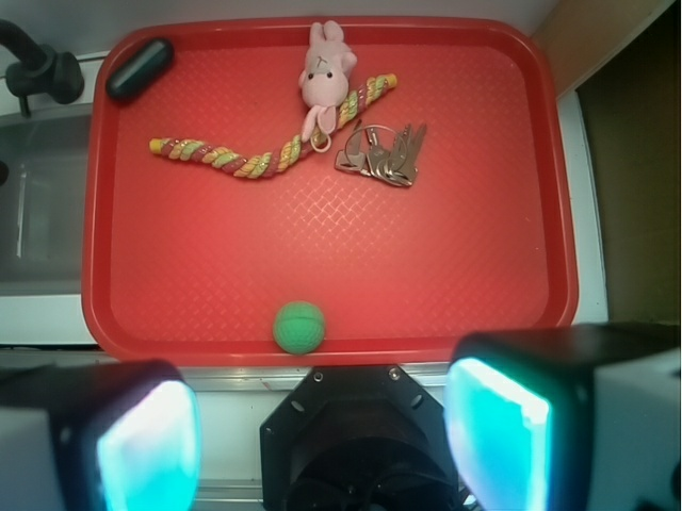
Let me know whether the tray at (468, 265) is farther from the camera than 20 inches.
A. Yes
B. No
B.
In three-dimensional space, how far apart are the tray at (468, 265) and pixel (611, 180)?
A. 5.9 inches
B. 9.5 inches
A.
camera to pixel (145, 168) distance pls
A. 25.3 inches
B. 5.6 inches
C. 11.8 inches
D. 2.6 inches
C.
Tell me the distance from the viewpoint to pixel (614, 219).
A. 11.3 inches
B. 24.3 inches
A.
